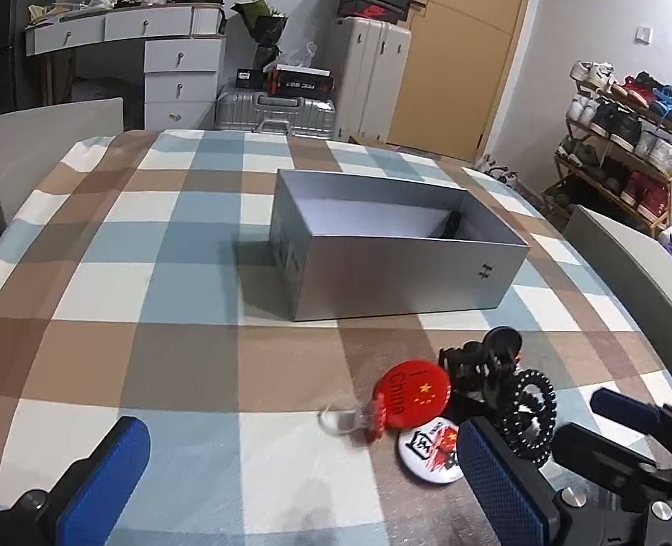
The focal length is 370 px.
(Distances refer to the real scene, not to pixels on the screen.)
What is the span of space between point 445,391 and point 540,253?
13.16 inches

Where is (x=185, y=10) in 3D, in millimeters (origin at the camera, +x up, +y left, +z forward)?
(1150, 591, 1188)

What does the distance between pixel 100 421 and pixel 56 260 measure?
0.524 ft

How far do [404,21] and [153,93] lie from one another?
1.46m

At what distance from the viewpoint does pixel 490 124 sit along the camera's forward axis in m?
2.29

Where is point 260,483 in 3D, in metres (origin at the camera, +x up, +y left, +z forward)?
(-0.095, 0.033, 0.145)

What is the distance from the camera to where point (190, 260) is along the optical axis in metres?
0.26

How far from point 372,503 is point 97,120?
58.2 centimetres

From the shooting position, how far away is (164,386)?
0.571 feet

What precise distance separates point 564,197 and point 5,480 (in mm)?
1989

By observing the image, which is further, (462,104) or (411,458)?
(462,104)

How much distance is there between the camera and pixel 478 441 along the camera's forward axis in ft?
0.31

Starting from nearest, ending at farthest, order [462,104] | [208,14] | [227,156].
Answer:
[227,156] < [208,14] < [462,104]

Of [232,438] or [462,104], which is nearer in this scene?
[232,438]

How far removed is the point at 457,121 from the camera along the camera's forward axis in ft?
7.48

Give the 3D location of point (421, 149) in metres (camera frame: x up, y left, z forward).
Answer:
(0.849, -0.589, 2.377)

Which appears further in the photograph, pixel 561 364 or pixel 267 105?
pixel 267 105

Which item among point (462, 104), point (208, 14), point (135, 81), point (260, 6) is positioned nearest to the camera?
point (208, 14)

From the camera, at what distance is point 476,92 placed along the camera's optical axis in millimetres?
2150

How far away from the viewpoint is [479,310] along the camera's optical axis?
292 mm

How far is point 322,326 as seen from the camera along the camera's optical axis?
0.24 metres

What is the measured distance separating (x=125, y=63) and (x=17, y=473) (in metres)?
2.15

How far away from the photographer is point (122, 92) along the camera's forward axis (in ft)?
4.98
